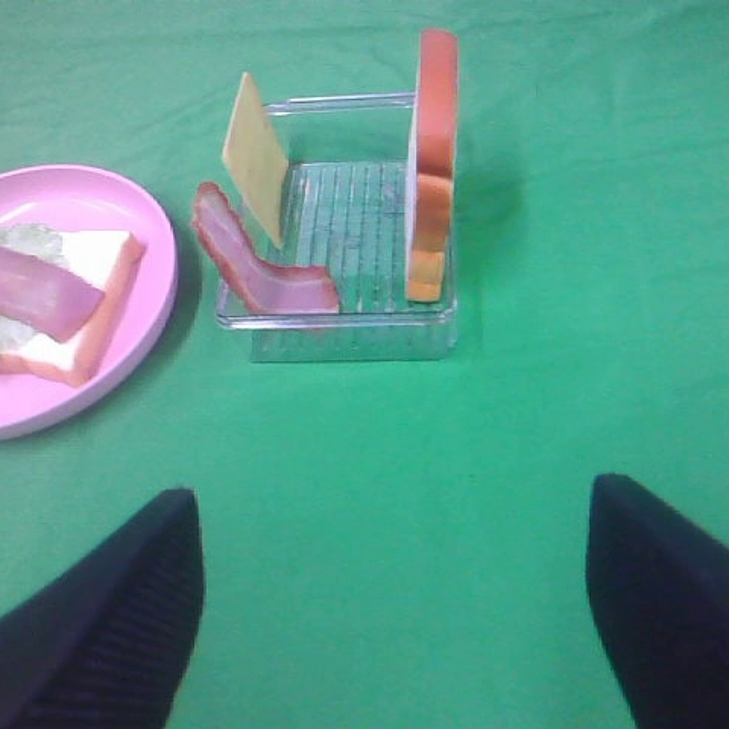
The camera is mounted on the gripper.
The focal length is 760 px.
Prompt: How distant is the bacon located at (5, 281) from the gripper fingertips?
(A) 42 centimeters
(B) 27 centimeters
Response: (A) 42 centimeters

